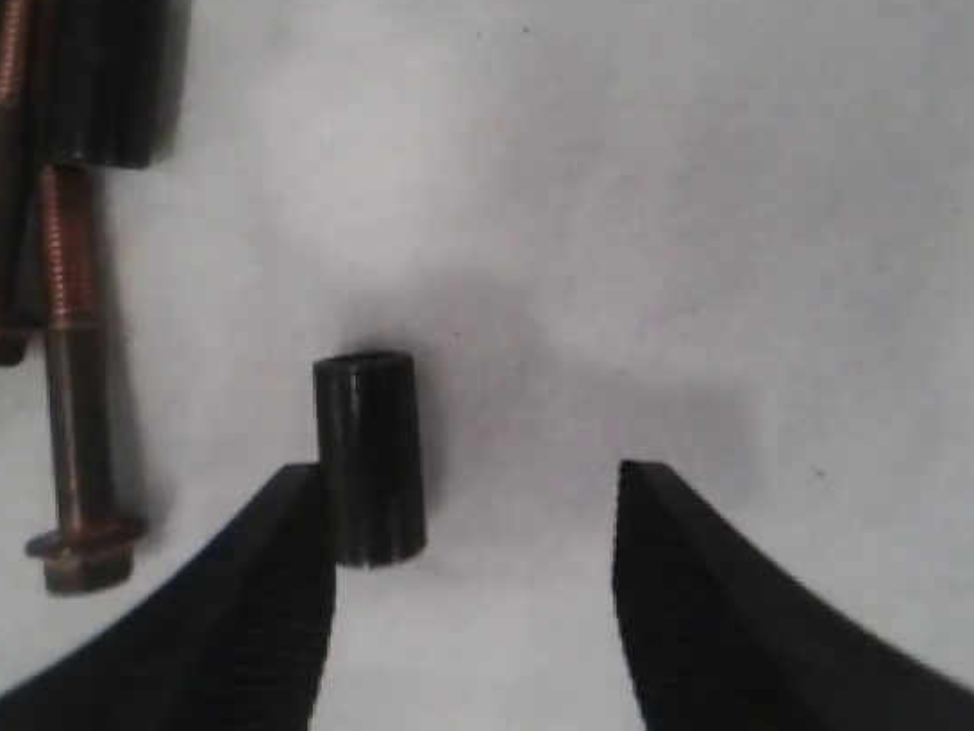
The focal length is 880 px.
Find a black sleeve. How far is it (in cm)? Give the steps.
Position in the image: (369, 458)
Edges: (317, 462), (420, 456)
Size in pixels = sqrt((420 - 317)**2 + (462 - 456)**2) = 103 px
Actual size ~ 1.7 cm
Depth = focal length * actual size / size in pixels = 880 * 1.7 / 103 = 14.5 cm
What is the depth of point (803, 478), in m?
0.150
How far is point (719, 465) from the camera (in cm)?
15.0
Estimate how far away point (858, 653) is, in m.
0.074
